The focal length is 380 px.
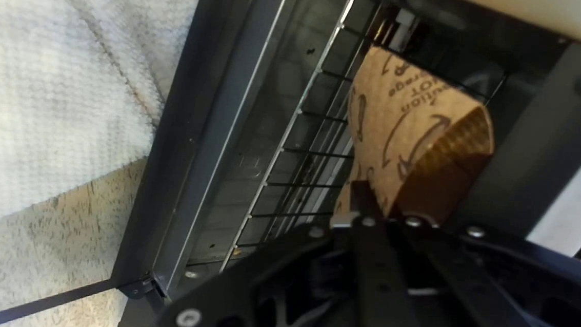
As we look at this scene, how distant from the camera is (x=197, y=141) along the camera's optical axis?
250 millimetres

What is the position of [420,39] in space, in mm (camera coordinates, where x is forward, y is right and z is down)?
(264, 93, -89)

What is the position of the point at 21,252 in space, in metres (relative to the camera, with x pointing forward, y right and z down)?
(0.258, -0.179, 0.059)

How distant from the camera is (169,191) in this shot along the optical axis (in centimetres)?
25.9

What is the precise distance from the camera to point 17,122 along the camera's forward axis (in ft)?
0.634

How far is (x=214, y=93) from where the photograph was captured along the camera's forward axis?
0.774ft

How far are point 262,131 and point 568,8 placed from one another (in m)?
0.186

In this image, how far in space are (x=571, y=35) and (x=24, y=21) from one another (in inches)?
8.53

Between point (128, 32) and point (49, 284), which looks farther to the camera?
point (49, 284)

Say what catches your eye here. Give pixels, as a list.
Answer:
- sleeve (400, 120)

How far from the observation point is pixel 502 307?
78mm

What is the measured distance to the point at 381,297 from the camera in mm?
84

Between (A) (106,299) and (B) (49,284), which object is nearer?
(B) (49,284)

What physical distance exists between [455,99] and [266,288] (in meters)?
0.090

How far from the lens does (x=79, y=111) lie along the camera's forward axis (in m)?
0.207

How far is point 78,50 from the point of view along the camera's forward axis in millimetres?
190

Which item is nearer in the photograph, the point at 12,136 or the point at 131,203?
the point at 12,136

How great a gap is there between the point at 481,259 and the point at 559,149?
0.047m
